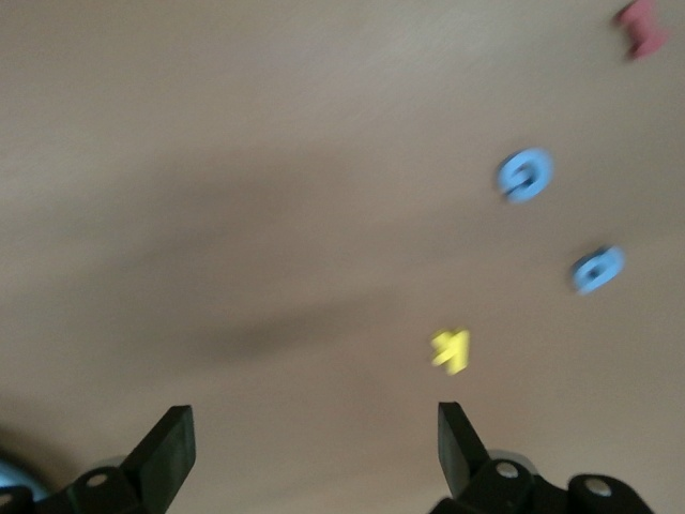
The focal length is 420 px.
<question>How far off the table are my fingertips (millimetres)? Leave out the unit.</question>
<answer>135</answer>
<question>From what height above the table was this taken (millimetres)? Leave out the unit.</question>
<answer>272</answer>
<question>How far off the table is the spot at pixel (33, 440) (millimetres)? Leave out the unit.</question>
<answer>0</answer>
